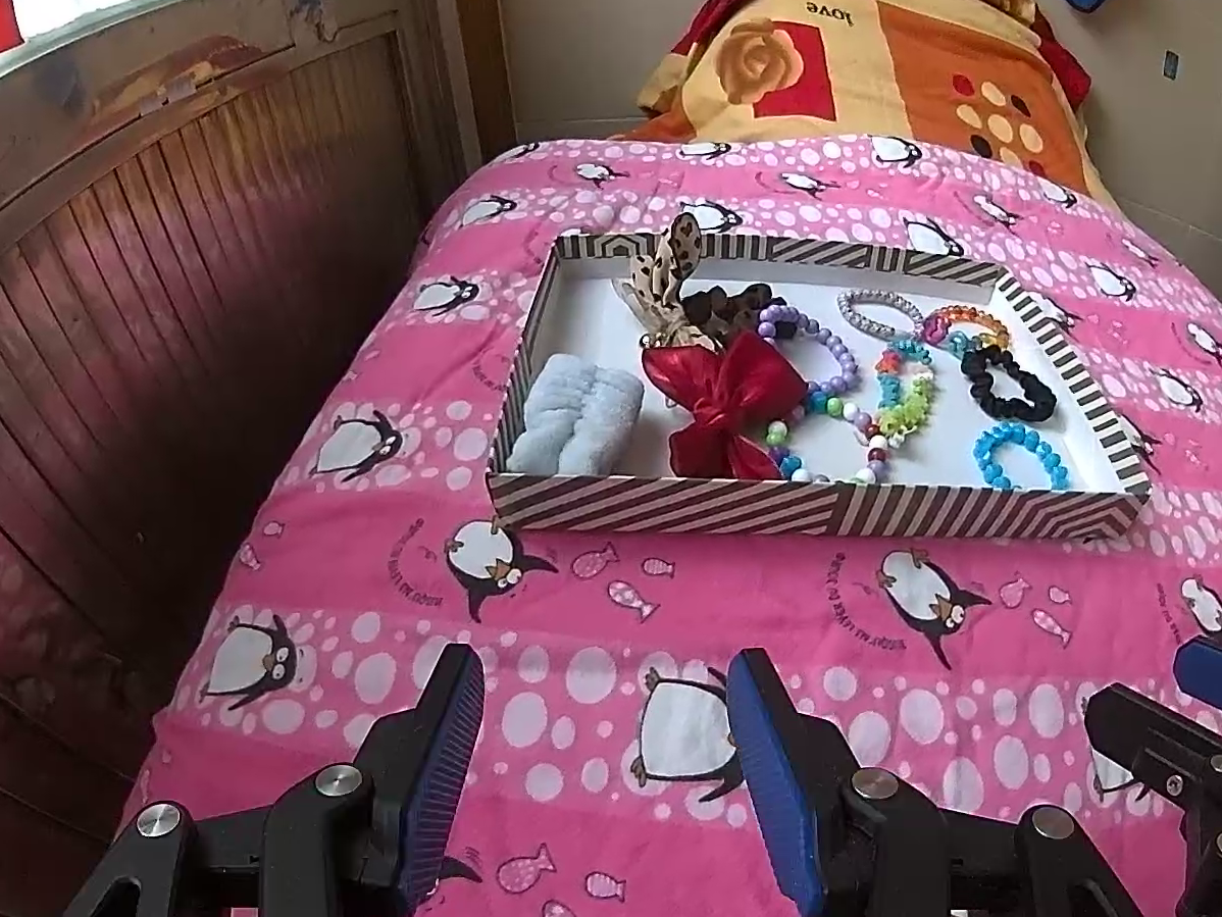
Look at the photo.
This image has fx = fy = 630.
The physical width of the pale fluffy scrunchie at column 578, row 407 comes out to 46 mm.
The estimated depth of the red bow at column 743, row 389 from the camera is 297 mm.
